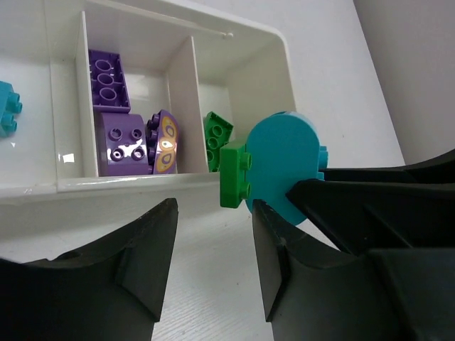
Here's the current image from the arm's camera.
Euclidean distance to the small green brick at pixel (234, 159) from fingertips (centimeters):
3
